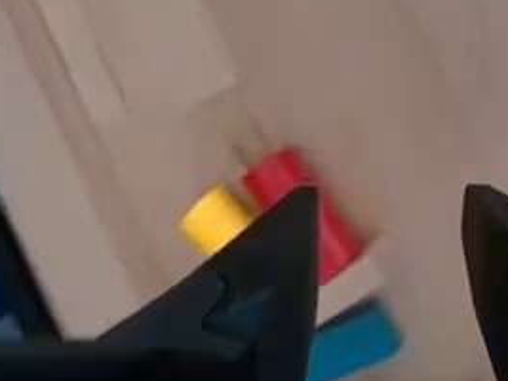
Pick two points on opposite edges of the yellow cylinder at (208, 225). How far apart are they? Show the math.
True span ≈ 2.7 cm
Edge pixels: (193, 240), (237, 200)
Apparent span = √((237 − 193)² + (240 − 200)²) = 59 px
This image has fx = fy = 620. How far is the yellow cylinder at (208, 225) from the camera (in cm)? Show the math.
Distance from the camera = focal length × true span ÷ apparent span = 620 × 2.7 ÷ 59 = 28.4 cm
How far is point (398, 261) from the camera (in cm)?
29.0
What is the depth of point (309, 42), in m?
0.29
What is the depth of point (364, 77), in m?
0.28
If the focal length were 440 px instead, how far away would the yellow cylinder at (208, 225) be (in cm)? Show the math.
Distance from the camera = focal length × true span ÷ apparent span = 440 × 2.7 ÷ 59 = 20.1 cm
